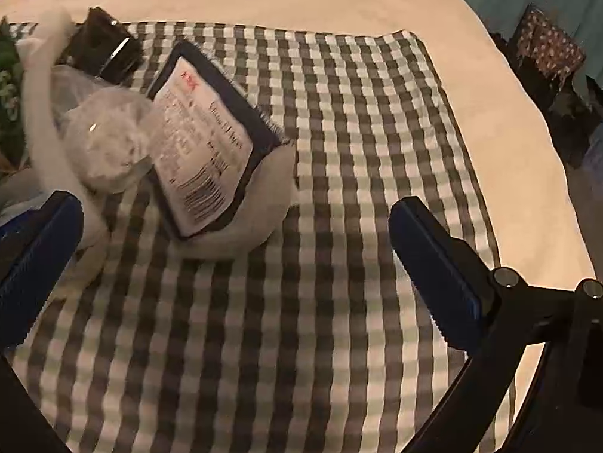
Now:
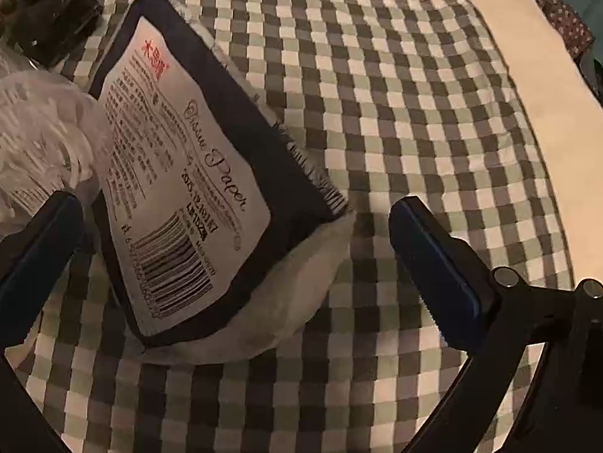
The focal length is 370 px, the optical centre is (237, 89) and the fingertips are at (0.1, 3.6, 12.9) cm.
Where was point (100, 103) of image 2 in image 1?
[153, 110]
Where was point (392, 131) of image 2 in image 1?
[345, 127]
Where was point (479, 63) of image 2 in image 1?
[415, 80]
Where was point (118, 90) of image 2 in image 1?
[165, 101]
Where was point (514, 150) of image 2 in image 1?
[437, 138]
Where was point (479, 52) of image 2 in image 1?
[416, 73]
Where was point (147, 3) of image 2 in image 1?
[183, 47]
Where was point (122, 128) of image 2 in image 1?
[168, 124]
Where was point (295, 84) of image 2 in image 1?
[278, 99]
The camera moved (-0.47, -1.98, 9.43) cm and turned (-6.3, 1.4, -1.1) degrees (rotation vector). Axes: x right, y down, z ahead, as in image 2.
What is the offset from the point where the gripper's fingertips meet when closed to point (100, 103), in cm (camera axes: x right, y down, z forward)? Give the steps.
Same point in image 1: (153, 110)
Lens distortion: too large to triangulate
Estimated depth ≈ 15.0 cm
Right of the camera ≈ -5.9 cm
Down from the camera ≈ 0.6 cm
Offset = (right, down, depth) - fingertips = (-5.9, 0.6, 15.0) - (0.1, 3.6, 12.9) = (-6.0, -3.0, 2.1) cm
Between the fingers? no
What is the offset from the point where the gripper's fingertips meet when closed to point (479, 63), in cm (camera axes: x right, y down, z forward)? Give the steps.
Same point in image 1: (415, 80)
Lens distortion: too large to triangulate
Estimated depth ≈ 18.9 cm
Right of the camera ≈ 14.6 cm
Down from the camera ≈ -1.6 cm
Offset = (right, down, depth) - fingertips = (14.6, -1.6, 18.9) - (0.1, 3.6, 12.9) = (14.5, -5.2, 6.0) cm
Between the fingers? no
